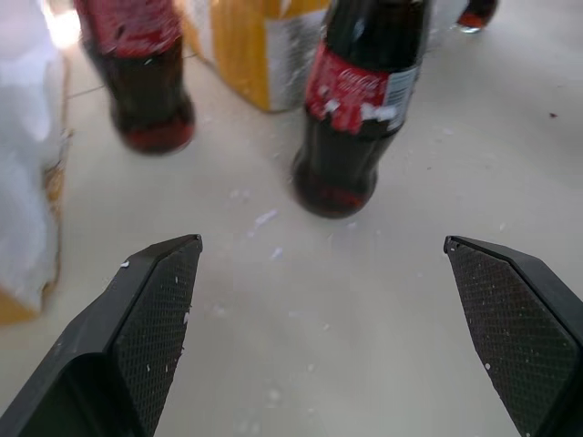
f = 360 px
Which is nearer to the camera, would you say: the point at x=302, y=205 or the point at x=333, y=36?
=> the point at x=333, y=36
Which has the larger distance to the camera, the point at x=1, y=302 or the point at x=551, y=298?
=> the point at x=1, y=302
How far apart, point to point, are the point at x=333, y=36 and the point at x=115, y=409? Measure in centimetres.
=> 15.5 cm
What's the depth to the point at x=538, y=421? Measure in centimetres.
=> 6.4 cm
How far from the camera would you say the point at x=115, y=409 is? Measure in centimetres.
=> 6.1 cm
